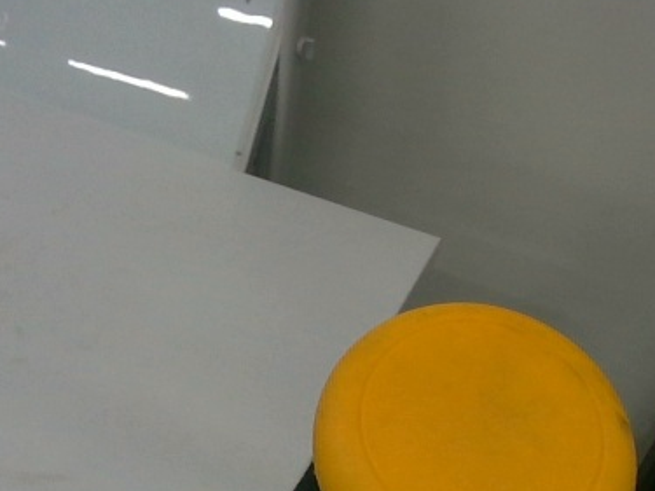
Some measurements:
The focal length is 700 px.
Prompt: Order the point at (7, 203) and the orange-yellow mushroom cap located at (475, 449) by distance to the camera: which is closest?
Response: The nearer one is the orange-yellow mushroom cap located at (475, 449).

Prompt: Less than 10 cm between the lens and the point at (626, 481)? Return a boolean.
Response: true

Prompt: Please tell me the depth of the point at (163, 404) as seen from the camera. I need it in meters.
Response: 0.510 m, roughly.

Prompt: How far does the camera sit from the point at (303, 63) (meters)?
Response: It's about 0.850 m away.

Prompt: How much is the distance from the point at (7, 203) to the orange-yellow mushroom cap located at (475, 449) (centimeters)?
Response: Around 71.8 cm, point to point.

